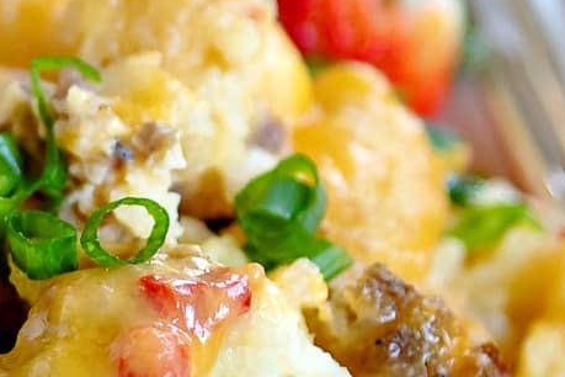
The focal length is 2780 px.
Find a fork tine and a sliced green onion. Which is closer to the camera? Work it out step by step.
Fork tine: pixel (508, 64), depth ≈ 29.5 cm
Sliced green onion: pixel (44, 117), depth ≈ 22.9 cm
Depths: 22.9 < 29.5
Closer: sliced green onion
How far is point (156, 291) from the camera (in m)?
0.214
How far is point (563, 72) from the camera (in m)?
0.290
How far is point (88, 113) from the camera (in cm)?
22.7
